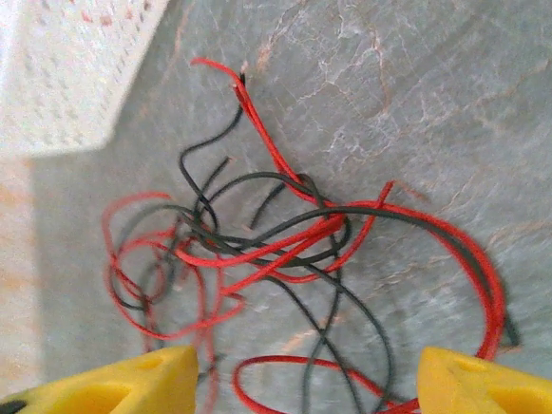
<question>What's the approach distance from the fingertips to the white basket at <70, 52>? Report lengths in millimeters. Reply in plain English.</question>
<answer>The along-axis distance from the fingertips to the white basket at <70, 52> works out to 239 millimeters.</answer>
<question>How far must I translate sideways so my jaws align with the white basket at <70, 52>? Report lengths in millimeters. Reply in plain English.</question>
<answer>The horizontal offset in the image from the tool tip to the white basket at <70, 52> is 180 millimeters to the left.</answer>
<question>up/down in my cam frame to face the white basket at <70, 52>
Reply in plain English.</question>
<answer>In the gripper's camera frame, the direction toward the white basket at <70, 52> is up.</answer>
